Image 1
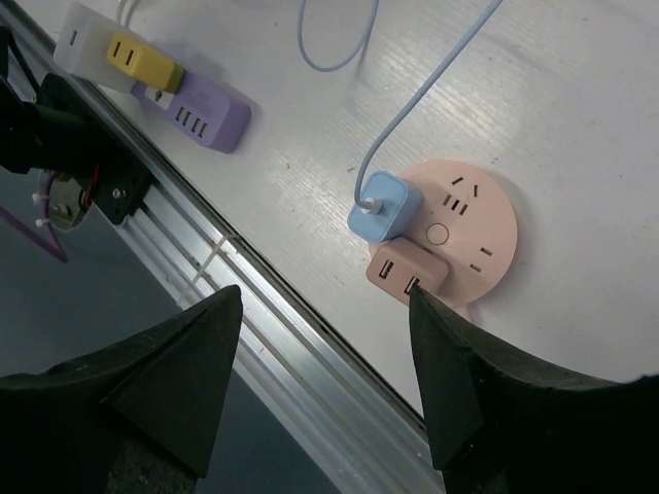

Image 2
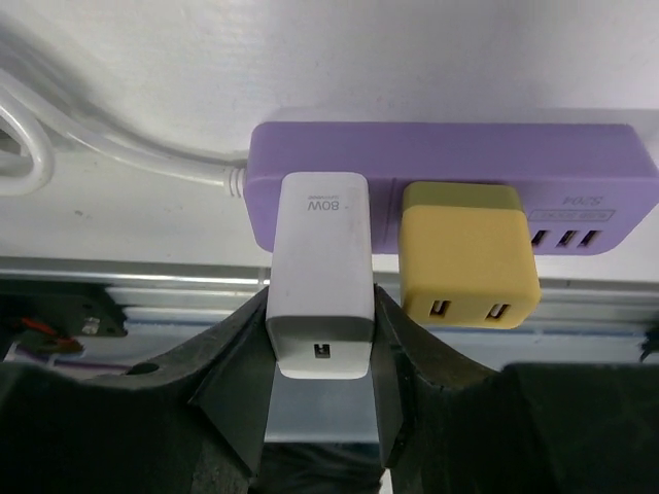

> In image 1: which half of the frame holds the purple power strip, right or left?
left
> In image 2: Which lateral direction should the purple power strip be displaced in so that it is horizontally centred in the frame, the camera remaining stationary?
left
